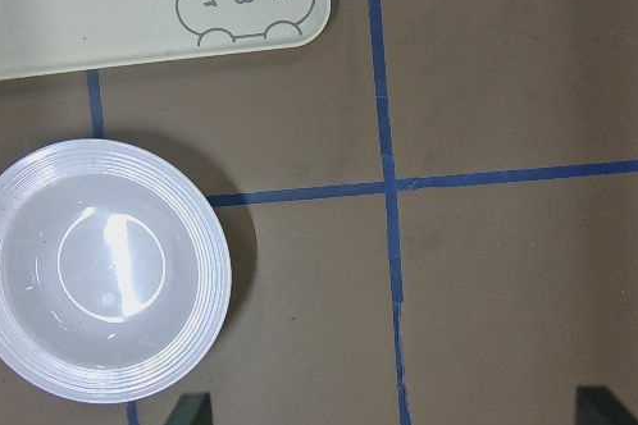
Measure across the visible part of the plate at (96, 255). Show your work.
Actual size ≈ 22.5 cm
Opposite edges: (97, 140), (97, 402)
Size in pixels = 402 - 140 = 262 px
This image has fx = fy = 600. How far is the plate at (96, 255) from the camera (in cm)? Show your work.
Depth = focal length × actual size / size in pixels = 600 × 22.5 / 262 = 51.5 cm
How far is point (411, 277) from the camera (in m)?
0.522
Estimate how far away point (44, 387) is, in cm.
50.2
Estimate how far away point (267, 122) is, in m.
0.508
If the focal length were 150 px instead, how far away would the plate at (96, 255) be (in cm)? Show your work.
Depth = focal length × actual size / size in pixels = 150 × 22.5 / 262 = 12.9 cm
